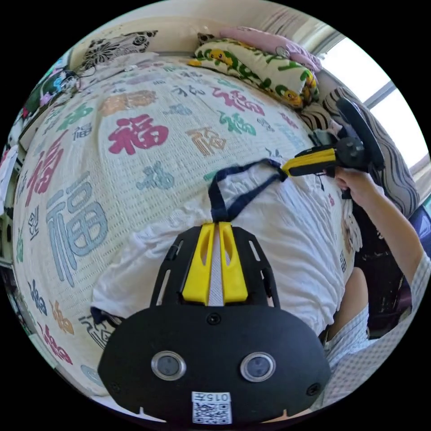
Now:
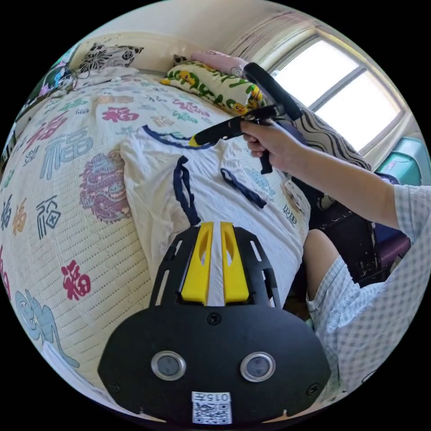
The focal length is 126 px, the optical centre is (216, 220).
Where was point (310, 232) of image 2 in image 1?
[353, 271]
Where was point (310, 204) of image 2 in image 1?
[362, 243]
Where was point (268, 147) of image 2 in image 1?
moved
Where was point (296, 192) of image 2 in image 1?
[354, 228]
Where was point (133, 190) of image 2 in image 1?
hidden
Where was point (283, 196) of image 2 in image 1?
[341, 237]
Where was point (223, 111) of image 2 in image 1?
[272, 98]
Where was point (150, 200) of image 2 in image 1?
hidden
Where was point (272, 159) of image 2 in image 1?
moved
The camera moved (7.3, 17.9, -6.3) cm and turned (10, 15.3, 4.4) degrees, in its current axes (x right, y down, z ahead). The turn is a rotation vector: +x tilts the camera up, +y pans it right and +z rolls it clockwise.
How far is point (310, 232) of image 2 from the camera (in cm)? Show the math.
Match in image 1: (353, 271)
Lens distortion: too large to triangulate
Depth by eye ≈ 46.6 cm
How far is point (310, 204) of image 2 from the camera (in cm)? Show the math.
Match in image 1: (362, 243)
Lens distortion: too large to triangulate
Depth by eye ≈ 46.4 cm
